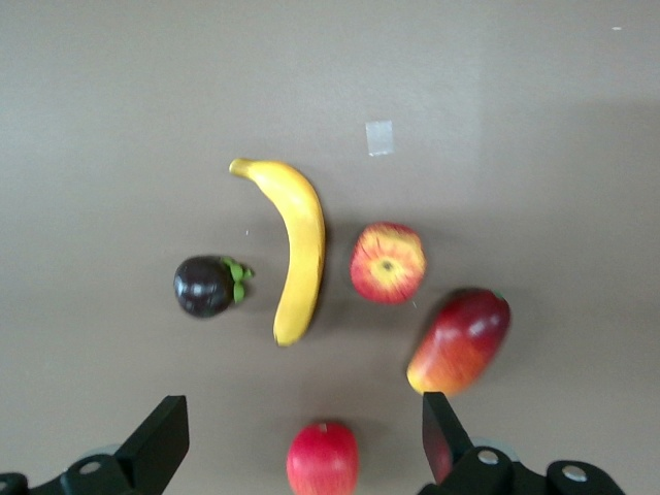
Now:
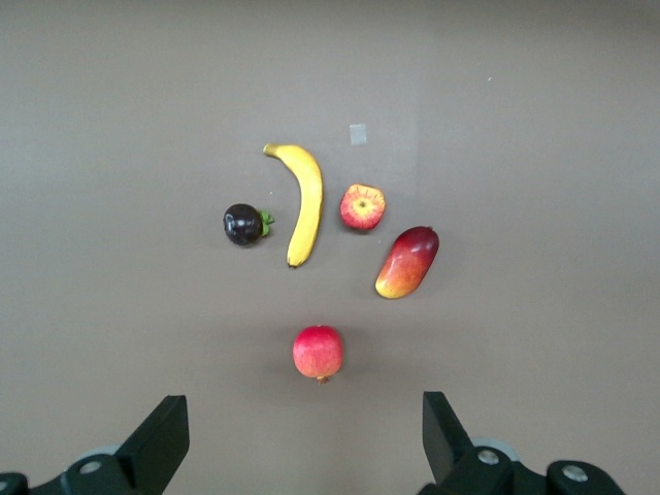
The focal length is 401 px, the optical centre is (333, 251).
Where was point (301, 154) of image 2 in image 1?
[288, 176]
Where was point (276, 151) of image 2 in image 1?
[249, 170]
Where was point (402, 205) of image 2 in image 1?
[452, 250]
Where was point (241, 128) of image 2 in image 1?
[196, 133]
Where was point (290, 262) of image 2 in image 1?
[278, 341]
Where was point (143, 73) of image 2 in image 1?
[39, 48]
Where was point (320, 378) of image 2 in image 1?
out of view
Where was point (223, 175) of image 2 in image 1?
[174, 207]
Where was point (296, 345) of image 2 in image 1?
[290, 459]
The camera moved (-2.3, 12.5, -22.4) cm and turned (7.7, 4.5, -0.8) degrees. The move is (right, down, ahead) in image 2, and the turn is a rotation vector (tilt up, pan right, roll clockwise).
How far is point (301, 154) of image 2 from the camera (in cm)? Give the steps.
Match in image 1: (288, 176)
Lens distortion: small
Corrected for the turn = (288, 176) rotated by (-7.7, -4.5, 0.8) degrees = (257, 229)
Shift in y = 229 - 154 = 75 px
Pixels from centre = 229 - 251 = -22 px
Depth = (focal length × move down - pixels from centre × move ahead) / shift = (401 × 12.5 - (-22) × (-22.4)) / 75 = (5012.5 - 492.8) / 75 = 4519.7 / 75 = 60.3 cm
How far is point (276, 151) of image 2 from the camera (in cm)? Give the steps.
Match in image 1: (249, 170)
Lens distortion: small
Corrected for the turn = (249, 170) rotated by (-7.7, -4.5, 0.8) degrees = (218, 223)
Shift in y = 223 - 151 = 72 px
Pixels from centre = 223 - 251 = -28 px
Depth = (focal length × move down - pixels from centre × move ahead) / shift = (401 × 12.5 - (-28) × (-22.4)) / 72 = (5012.5 - 627.2) / 72 = 4385.3 / 72 = 60.9 cm
